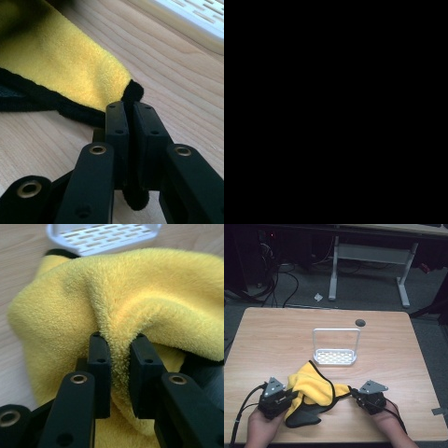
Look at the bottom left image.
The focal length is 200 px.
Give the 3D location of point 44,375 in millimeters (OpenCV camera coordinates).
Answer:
(-40, 24, 118)

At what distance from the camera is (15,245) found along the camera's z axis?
0.781 feet

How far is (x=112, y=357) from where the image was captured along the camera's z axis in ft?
0.31

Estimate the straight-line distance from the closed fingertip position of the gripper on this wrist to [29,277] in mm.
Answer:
152

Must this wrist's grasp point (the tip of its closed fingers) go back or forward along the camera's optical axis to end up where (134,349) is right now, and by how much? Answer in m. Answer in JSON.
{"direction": "back", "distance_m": 0.026}

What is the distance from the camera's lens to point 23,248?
0.24 m

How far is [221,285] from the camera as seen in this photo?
0.369 ft

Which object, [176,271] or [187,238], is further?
[187,238]

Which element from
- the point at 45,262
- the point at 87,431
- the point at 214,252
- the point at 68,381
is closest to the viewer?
the point at 87,431

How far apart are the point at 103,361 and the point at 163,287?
0.06 metres

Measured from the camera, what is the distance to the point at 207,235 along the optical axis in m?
0.34

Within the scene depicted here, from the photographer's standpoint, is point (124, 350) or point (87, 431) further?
point (124, 350)

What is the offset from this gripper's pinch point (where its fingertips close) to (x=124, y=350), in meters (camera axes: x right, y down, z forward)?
(0.004, 0.000, -0.018)

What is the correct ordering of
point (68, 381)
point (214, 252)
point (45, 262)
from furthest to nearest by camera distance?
point (214, 252) > point (45, 262) > point (68, 381)

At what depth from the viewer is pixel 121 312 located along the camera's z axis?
10.2 centimetres

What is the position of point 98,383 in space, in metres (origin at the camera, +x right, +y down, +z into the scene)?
(-0.005, 0.018, 0.077)

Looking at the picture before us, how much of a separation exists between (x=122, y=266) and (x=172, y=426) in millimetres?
76

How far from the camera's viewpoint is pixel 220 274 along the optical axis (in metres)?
0.11

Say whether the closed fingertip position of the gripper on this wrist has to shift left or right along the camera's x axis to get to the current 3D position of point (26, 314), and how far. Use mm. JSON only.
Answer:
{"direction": "left", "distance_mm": 49}

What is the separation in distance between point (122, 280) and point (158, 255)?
0.082ft

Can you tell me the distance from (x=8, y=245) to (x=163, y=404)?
259 millimetres

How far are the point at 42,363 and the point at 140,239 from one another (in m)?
0.23

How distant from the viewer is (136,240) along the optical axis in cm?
26.8

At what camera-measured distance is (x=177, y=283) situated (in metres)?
0.11

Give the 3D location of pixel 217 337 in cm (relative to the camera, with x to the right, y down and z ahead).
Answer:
(5.4, 0.1, 10.7)

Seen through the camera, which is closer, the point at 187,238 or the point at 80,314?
the point at 80,314
